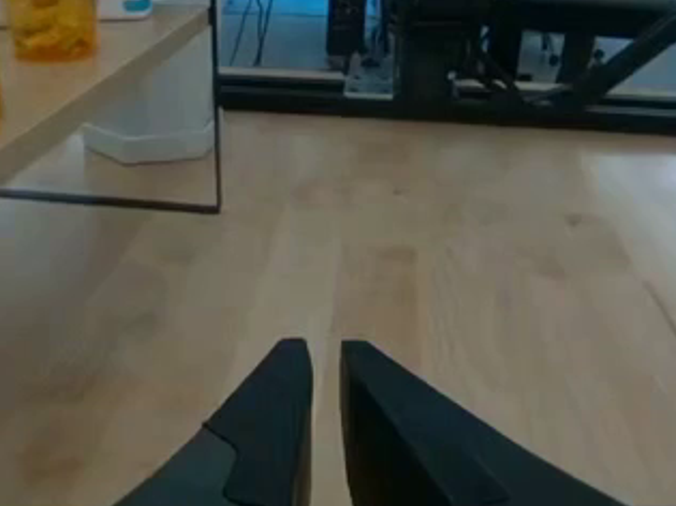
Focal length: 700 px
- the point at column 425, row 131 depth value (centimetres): 70
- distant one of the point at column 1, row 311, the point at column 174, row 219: point at column 174, row 219
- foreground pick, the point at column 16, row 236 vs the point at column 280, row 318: point at column 280, row 318
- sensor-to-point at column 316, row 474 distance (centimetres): 29
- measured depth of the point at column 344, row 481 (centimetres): 29
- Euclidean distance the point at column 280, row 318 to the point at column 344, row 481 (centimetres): 13
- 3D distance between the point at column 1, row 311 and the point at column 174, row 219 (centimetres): 15
